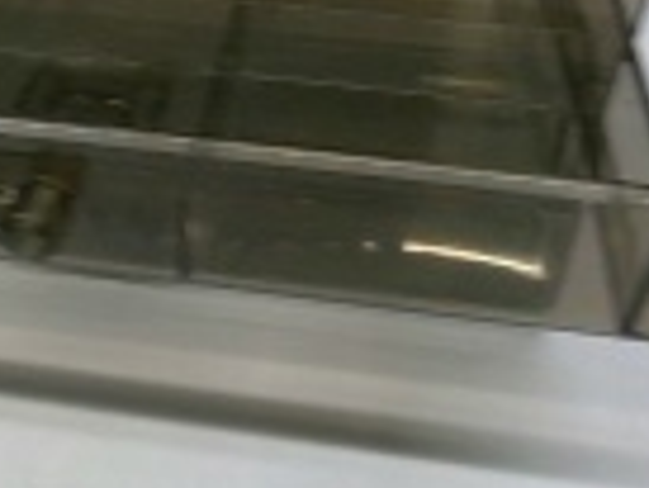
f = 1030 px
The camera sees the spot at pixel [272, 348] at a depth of 0.26 m.
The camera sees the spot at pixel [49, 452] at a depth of 0.23 m.
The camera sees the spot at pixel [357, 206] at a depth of 0.17 m.
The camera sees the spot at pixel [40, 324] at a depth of 0.26 m.
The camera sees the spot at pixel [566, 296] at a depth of 0.18 m.
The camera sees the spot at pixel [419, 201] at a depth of 0.17 m.
